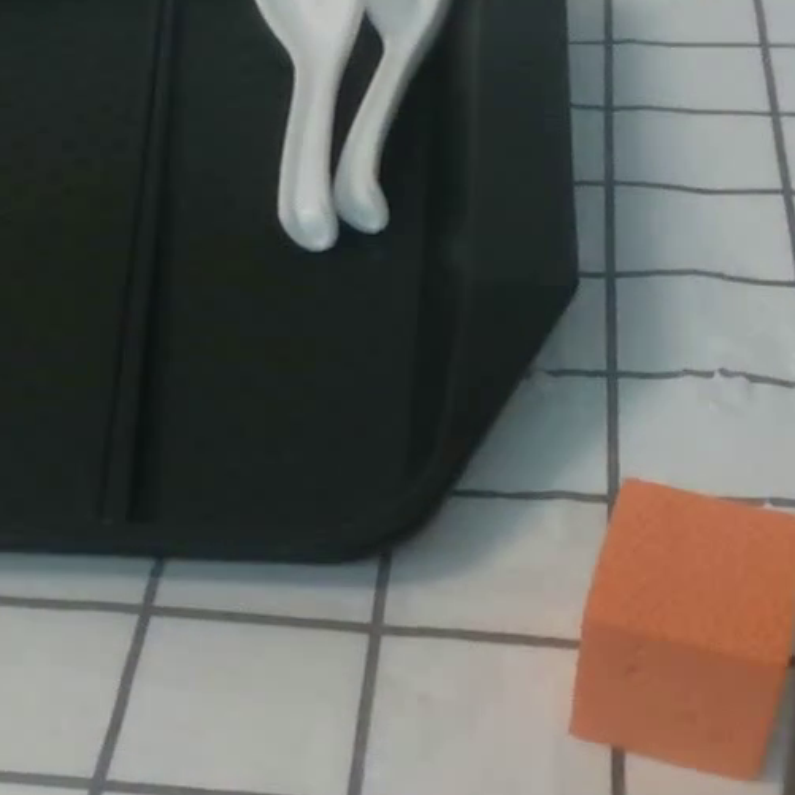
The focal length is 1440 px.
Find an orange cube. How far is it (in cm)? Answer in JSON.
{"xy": [689, 626], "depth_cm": 23.5}
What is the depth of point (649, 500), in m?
0.255
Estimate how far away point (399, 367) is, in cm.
34.1
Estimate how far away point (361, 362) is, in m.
0.342
